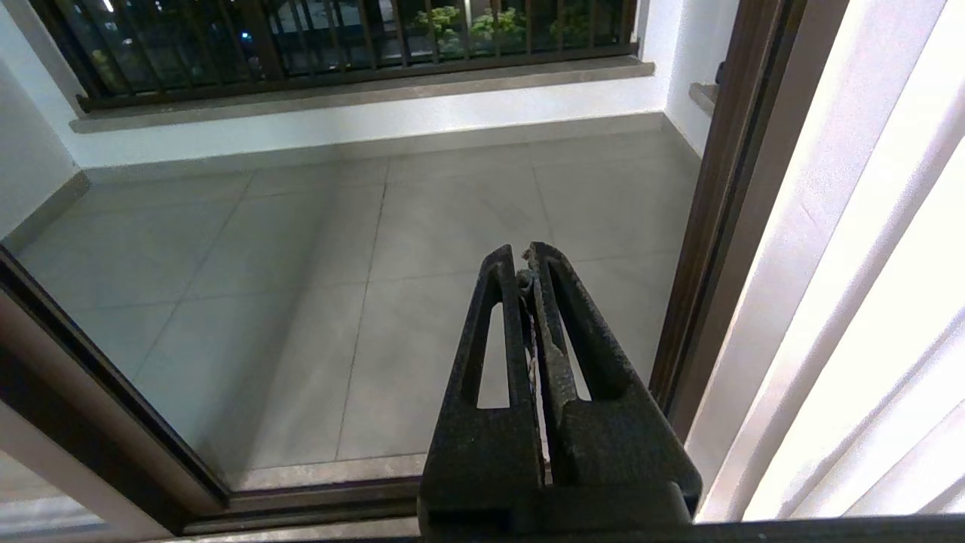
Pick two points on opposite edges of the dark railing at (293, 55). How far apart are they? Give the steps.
Real span: about 228.6 cm
Edge pixels: (63, 55), (614, 55)
Apparent span = 614 - 63 = 551 px
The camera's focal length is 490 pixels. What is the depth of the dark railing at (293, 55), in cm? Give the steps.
Distance from the camera = focal length * real span / apparent span = 490 * 228.6 / 551 = 203.3 cm
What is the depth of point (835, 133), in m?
0.392
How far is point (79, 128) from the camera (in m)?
1.992
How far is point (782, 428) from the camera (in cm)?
53.5
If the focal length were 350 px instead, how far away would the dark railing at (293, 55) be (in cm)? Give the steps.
Distance from the camera = focal length * real span / apparent span = 350 * 228.6 / 551 = 145.2 cm
